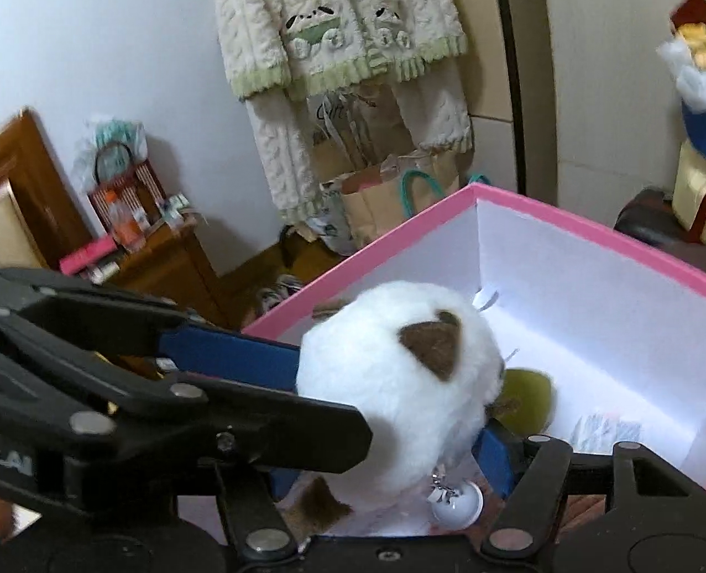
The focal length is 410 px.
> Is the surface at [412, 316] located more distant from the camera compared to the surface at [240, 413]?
yes
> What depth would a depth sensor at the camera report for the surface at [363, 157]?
147.7 centimetres from the camera.
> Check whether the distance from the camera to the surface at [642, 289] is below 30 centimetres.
yes
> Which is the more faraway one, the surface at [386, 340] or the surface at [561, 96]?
The surface at [561, 96], I'd say.
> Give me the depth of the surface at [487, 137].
108.7 centimetres from the camera.
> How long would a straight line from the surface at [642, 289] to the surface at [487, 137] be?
Straight line: 102.2 centimetres.
